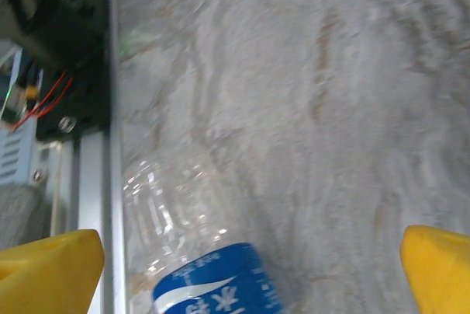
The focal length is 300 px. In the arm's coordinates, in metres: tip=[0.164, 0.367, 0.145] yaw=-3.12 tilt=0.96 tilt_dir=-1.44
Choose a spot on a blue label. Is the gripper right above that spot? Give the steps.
Blue label: at (225, 282)
Where the gripper would land: (282, 270)
Error right in the image ≈ -0.025 m
Error up in the image ≈ -0.008 m
Image right, in the arm's axes = (cos(yaw), sin(yaw)) = (cos(-3.12), sin(-3.12)) = (-1.000, -0.022)
Image up, in the arm's axes = (-sin(yaw), cos(yaw)) = (0.022, -1.000)
Move = error right × image right + error up × image up = -0.025 × (-1.000, -0.022) + (-0.008) × (0.022, -1.000) = (0.025, 0.009) m
Goal = tip + move = (0.164, 0.367) + (0.025, 0.009) = (0.189, 0.376) m
Length of the move = √(0.025² + 0.009²) = 0.027 m
Lined up (within 0.02 m)? 0.027 ≥ 0.02, so no
